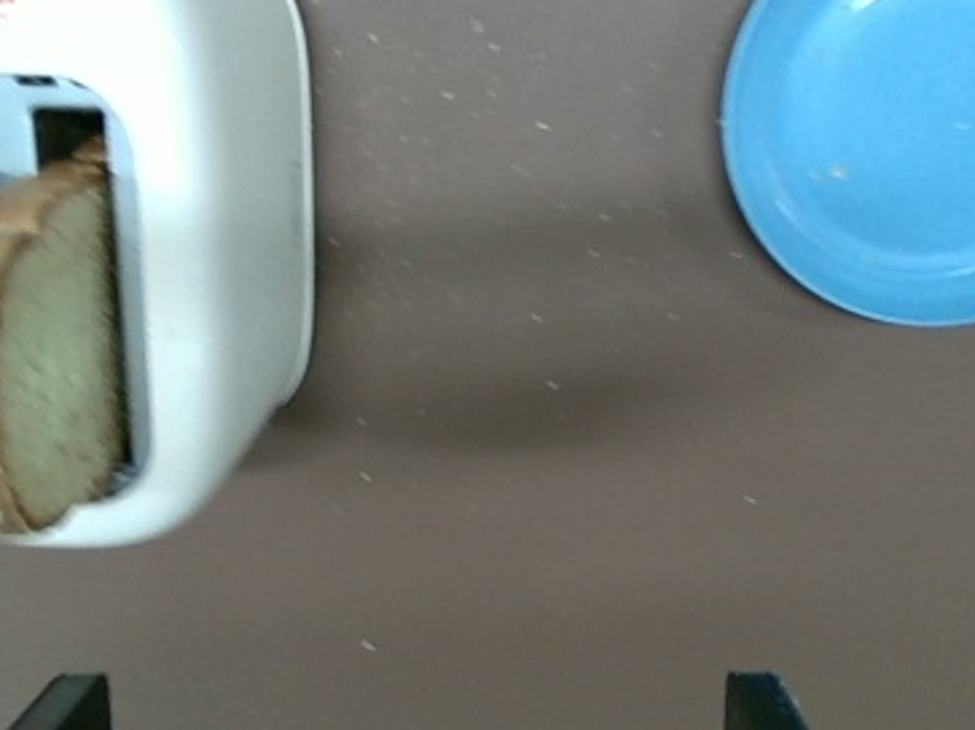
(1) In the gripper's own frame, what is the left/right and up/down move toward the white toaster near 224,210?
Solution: Left: 3.2 inches, then up: 3.0 inches
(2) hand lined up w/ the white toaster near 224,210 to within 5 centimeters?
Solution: No
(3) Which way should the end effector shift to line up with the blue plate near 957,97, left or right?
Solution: Right
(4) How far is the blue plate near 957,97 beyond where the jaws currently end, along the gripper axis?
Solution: Approx. 12.6 inches
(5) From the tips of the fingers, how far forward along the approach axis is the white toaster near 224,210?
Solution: Approx. 7.9 inches
